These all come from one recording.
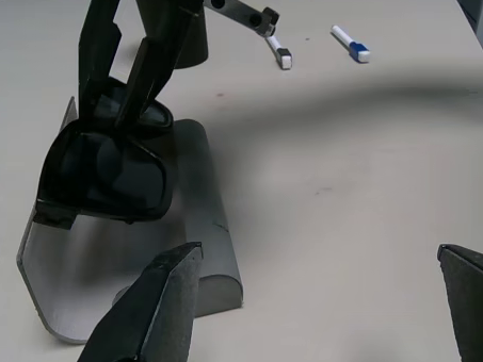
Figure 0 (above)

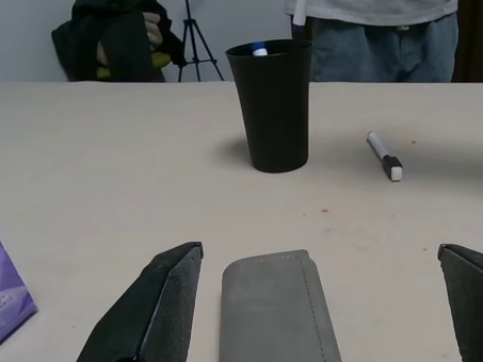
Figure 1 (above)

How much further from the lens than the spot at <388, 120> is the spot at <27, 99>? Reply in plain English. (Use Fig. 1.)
36.3 centimeters behind.

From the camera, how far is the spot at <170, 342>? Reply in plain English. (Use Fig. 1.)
Its depth is about 9.1 centimeters.

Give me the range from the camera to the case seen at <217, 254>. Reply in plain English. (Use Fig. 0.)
It's about 19.1 centimeters away.

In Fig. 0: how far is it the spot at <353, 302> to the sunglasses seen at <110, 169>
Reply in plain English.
The distance is about 12.7 centimeters.

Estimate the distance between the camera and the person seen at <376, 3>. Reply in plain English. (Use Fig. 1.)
About 76.8 centimeters from the camera.

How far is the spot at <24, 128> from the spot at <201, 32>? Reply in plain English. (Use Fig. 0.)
It comes to 19.6 centimeters.

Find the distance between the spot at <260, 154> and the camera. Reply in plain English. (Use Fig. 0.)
29.8 centimeters.

